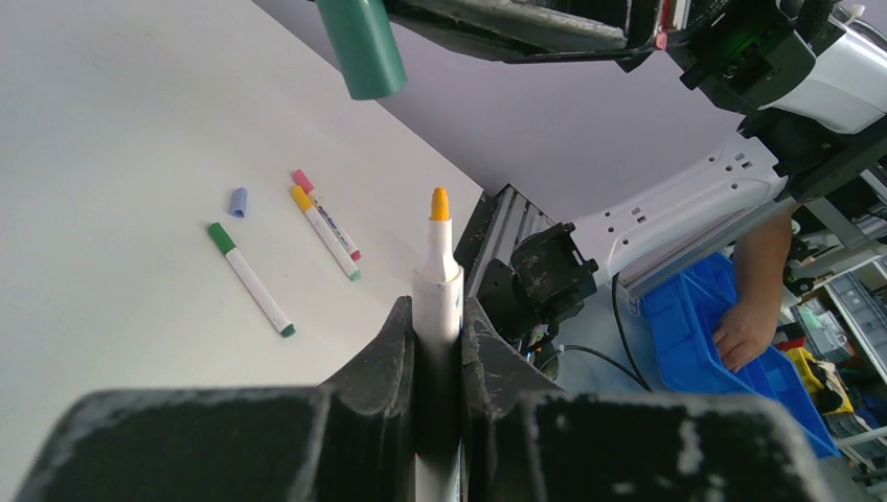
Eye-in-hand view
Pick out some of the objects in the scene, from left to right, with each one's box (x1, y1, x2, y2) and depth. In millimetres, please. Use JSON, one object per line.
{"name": "green marker", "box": [207, 223, 295, 338], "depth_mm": 398}
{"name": "blue marker cap", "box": [229, 187, 248, 219], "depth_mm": 436}
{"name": "pink marker", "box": [292, 169, 361, 261], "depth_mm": 497}
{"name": "green marker", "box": [316, 0, 407, 100], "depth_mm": 86}
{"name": "blue plastic bin", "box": [643, 253, 839, 458], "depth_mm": 725}

